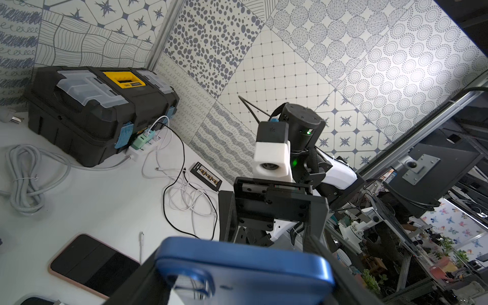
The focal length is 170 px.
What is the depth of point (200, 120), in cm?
84.6
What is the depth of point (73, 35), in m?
0.491
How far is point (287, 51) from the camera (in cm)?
66.9
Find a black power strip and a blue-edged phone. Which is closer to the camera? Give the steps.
Black power strip: pixel (199, 170), depth ≈ 75.5 cm
Blue-edged phone: pixel (244, 268), depth ≈ 6.2 cm
Comparison: 6.2 < 75.5
Closer to the camera: blue-edged phone
